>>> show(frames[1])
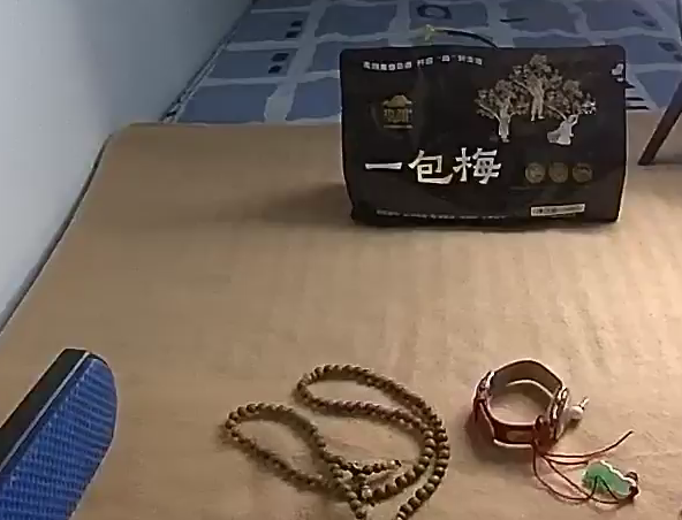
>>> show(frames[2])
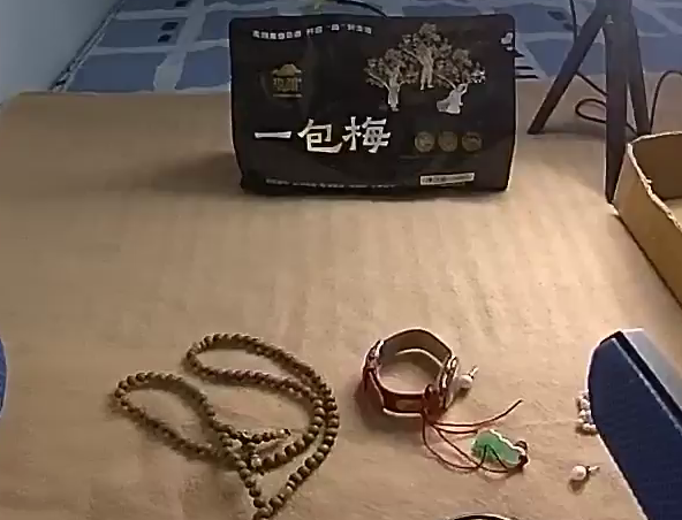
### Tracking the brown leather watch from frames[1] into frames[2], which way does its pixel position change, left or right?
left

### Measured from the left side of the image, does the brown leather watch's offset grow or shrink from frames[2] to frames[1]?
grow

